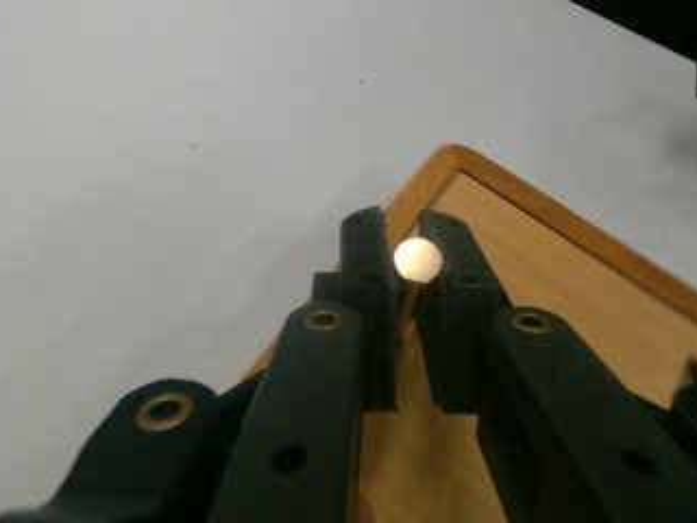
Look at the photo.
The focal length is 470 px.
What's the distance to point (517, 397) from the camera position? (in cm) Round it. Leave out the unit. 6
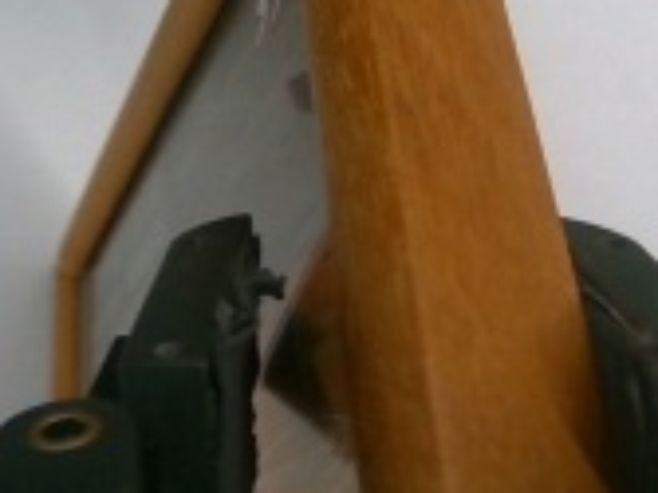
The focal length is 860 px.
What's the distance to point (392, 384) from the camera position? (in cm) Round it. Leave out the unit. 8
